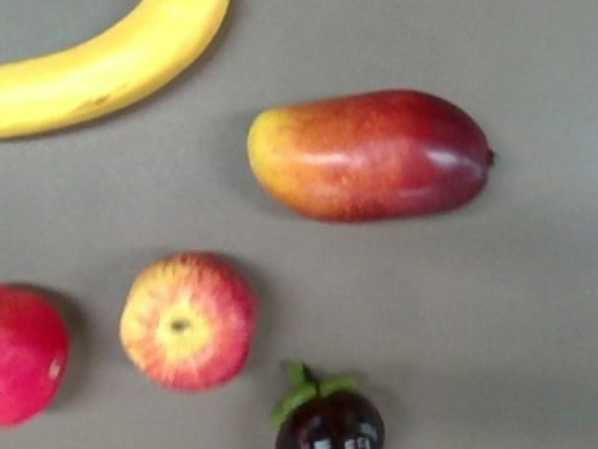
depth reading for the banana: 37.0 cm.
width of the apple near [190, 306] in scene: 6.4 cm.
